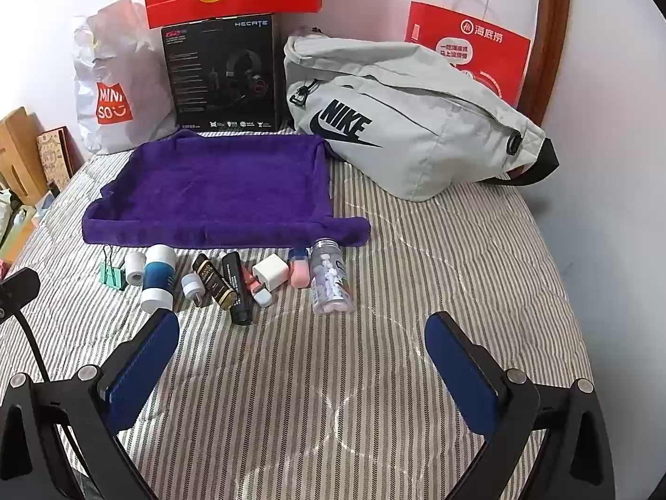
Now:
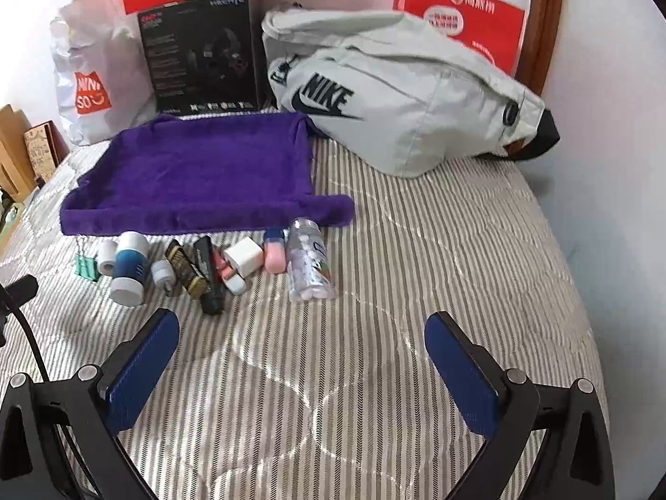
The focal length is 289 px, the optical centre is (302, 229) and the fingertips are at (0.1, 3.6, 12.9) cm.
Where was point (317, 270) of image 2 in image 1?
[339, 285]
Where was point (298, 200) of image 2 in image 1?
[320, 222]
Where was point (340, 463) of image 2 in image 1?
[358, 458]
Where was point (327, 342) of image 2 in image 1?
[347, 351]
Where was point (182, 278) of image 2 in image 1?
[212, 290]
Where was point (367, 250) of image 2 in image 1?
[382, 268]
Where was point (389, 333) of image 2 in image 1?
[402, 343]
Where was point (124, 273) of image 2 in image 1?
[154, 284]
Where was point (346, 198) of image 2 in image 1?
[363, 220]
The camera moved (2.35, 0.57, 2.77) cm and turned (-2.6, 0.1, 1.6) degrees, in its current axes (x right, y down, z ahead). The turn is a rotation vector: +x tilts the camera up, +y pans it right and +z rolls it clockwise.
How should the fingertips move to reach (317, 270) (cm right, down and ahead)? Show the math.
Match in image 1: (339, 285)
Lens distortion: small
Corrected for the turn = (339, 285) rotated by (2.6, -0.1, -1.6) degrees = (340, 270)
Disparity in x = 340 - 317 = 23 px
Pixels from centre = 340 - 302 = 38 px
Depth = (focal length * move right - pixels from centre * move ahead) / disparity = (289 * 2.35 - 38 * 2.77) / 23 = (679.15 - 105.26) / 23 = 573.89 / 23 = 25.0 cm
Right of the camera = (x - centre x) * depth / focal length = (317 - 302) * 25.0 / 289 = 1.3 cm
Down from the camera = (y - centre y) * depth / focal length = (270 - 229) * 25.0 / 289 = 3.5 cm
Offset = (right, down, depth) - fingertips = (1.3, 3.5, 25.0) - (0.1, 3.6, 12.9) = (1.2, -0.1, 12.1) cm
Between the fingers? no
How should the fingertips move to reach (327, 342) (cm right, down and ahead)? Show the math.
Match in image 1: (347, 351)
Lens distortion: too large to triangulate
Depth by eye ~ 23.1 cm
Right of the camera ~ 2.1 cm
Down from the camera ~ 9.6 cm
Offset = (right, down, depth) - fingertips = (2.1, 9.6, 23.1) - (0.1, 3.6, 12.9) = (2.0, 6.0, 10.2) cm
Between the fingers? no
